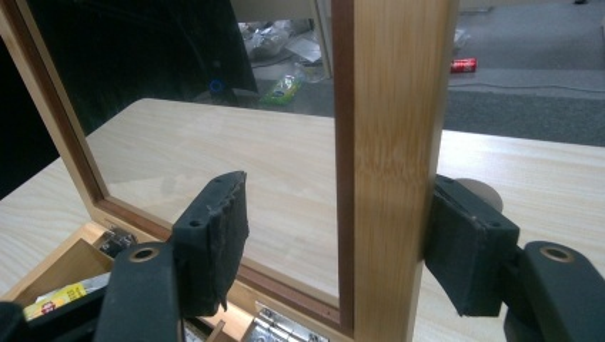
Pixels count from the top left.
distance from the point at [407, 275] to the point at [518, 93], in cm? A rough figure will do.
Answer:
About 149 cm, straight-line.
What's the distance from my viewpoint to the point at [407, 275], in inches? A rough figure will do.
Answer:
Depth: 3 in.
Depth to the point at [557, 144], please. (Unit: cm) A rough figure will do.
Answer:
Roughly 26 cm.
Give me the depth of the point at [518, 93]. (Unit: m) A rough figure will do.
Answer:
Its depth is about 1.24 m.
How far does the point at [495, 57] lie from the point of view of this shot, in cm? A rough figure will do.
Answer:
Its depth is about 144 cm.
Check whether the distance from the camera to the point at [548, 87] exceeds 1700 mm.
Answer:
no
